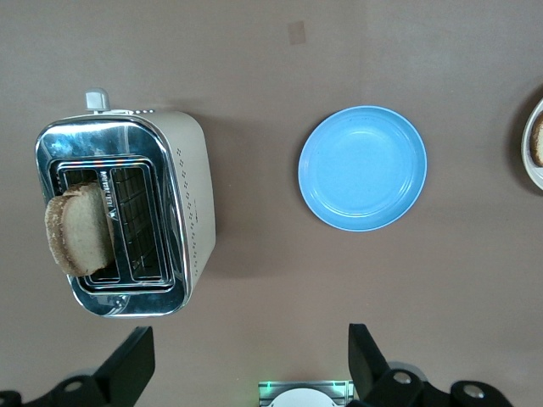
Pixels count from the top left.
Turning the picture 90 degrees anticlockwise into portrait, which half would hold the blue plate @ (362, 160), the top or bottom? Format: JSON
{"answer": "top"}

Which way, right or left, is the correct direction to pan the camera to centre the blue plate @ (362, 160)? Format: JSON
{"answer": "right"}

